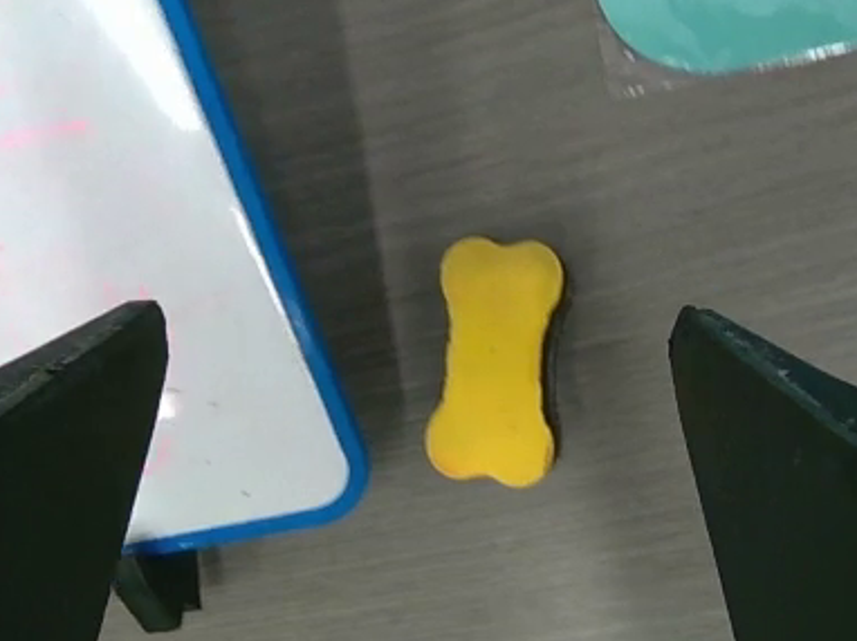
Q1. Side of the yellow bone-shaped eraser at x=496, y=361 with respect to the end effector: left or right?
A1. right

